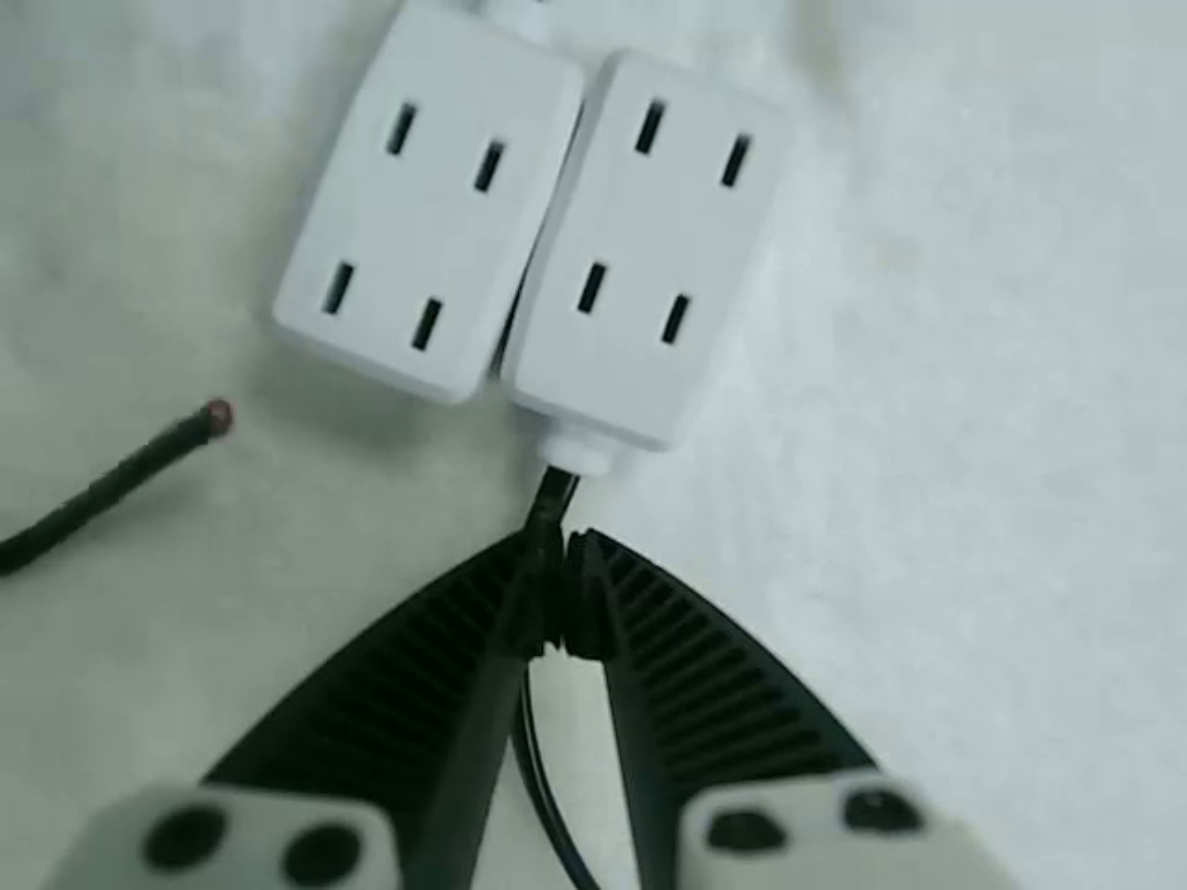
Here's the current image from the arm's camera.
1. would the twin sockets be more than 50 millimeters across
nope
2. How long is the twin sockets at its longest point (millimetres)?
47
